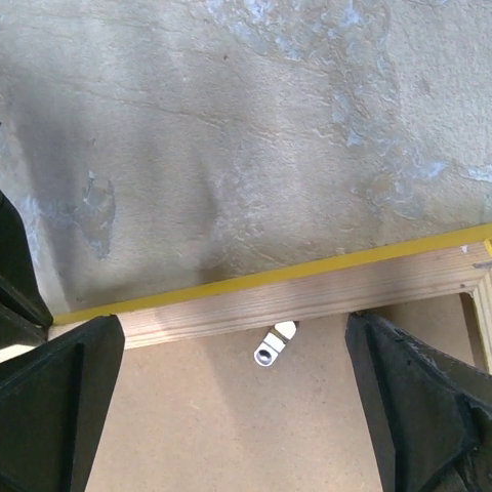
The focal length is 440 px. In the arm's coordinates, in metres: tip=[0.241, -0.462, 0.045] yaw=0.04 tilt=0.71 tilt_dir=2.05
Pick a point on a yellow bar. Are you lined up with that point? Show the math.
Yellow bar: at (451, 240)
Where the gripper would land if it went straight down: (248, 315)
Error right in the image ~ 0.065 m
Error up in the image ~ 0.030 m
Image right, in the arm's axes = (cos(yaw), sin(yaw)) = (cos(0.04), sin(0.04)) = (0.999, 0.040)
Image up, in the arm's axes = (-sin(yaw), cos(yaw)) = (-0.040, 0.999)
Move = error right * image right + error up * image up = 0.065 * (0.999, 0.040) + 0.030 * (-0.040, 0.999) = (0.064, 0.033) m
Goal = tip + move = (0.241, -0.462) + (0.064, 0.033) = (0.305, -0.429) m
Length of the move = sqrt(0.064**2 + 0.033**2) = 0.072 m
Lined up (within 0.02 m)? 0.072 >= 0.02, so no
